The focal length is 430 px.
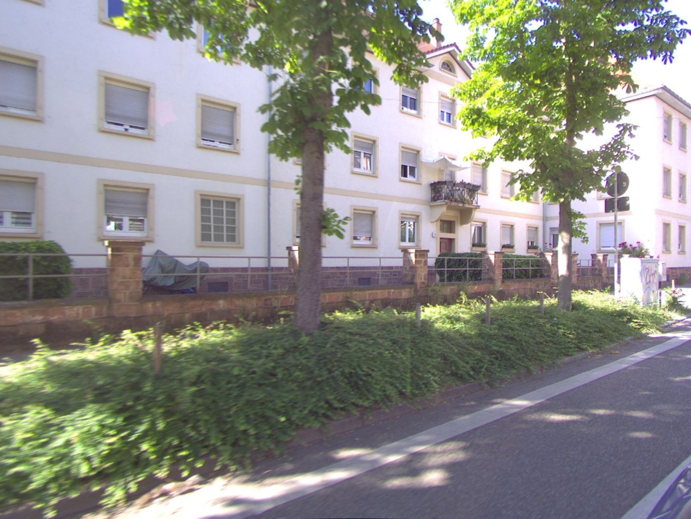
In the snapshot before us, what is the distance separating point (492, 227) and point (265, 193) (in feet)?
44.8

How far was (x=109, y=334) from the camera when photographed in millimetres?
7216

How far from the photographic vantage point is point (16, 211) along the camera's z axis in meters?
11.6

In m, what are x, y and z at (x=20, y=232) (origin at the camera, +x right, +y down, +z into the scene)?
(-8.55, -0.68, 11.53)

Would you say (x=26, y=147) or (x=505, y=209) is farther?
(x=505, y=209)

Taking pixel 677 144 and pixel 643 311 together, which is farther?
pixel 677 144

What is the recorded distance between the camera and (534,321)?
6911 millimetres

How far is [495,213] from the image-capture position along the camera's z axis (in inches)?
933

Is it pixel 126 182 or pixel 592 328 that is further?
pixel 126 182

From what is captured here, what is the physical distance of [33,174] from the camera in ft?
38.0

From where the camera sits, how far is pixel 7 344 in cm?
646

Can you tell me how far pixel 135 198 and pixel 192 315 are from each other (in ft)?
22.3

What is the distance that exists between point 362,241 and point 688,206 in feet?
69.4

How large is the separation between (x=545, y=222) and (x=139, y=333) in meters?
25.5

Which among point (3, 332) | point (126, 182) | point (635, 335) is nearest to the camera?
point (3, 332)

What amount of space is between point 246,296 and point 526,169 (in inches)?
238

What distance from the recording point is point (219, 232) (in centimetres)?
1483

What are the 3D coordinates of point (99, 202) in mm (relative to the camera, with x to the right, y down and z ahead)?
(-7051, -1583, 12469)

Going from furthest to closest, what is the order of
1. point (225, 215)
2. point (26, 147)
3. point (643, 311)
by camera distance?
point (225, 215) > point (26, 147) > point (643, 311)

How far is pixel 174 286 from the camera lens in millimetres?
13035

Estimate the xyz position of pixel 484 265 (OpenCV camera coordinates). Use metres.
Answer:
(4.59, 0.18, 14.03)

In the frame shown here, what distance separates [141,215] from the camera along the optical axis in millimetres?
13296

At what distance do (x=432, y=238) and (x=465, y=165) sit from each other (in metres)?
3.68
